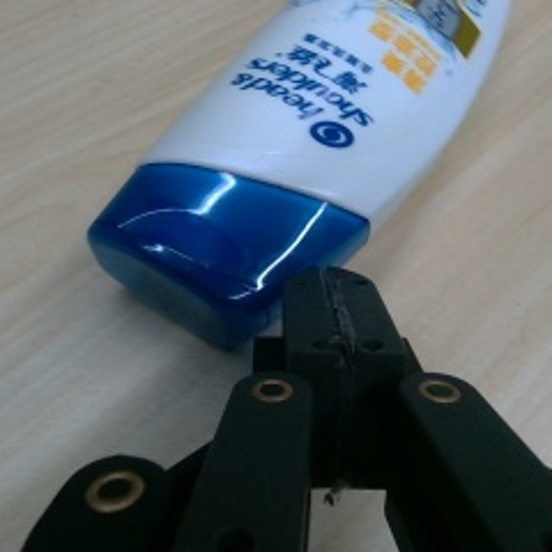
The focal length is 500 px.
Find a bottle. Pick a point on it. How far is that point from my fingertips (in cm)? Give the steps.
Where the fingertips would meet: at (323, 309), depth ≈ 11.4 cm
Bottle: at (258, 194), depth ≈ 11.1 cm
Ahead = object depth − fingertip depth = 11.1 − 11.4 = -0.3 cm
Right of the fingertips ≈ -1.4 cm
Down from the fingertips ≈ -2.6 cm
Total distance = √(ahead² + right² + down²) = √((-0.3)² + (-1.4)² + (-2.6)²) = 3.0 cm
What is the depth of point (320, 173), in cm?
11.5
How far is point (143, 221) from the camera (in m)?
0.11
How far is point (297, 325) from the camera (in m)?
0.08
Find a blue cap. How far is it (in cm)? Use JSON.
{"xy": [203, 235], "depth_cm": 10.7}
